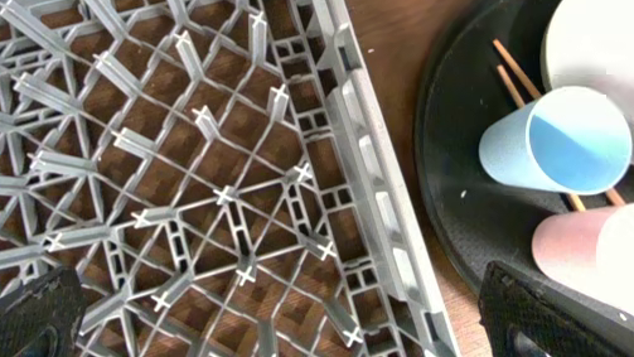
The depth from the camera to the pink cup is 27.5 cm.
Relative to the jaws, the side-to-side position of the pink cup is 22.1 cm right.
